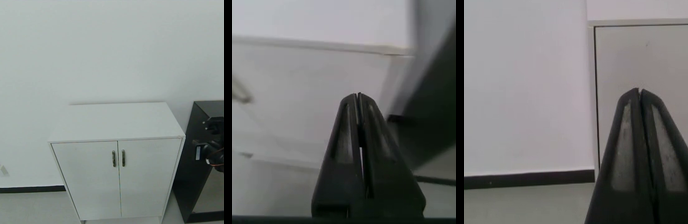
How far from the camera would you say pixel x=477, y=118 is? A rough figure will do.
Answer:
0.99 metres
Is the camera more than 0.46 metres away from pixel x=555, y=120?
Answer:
yep
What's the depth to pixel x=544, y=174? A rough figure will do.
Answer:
1.16 metres
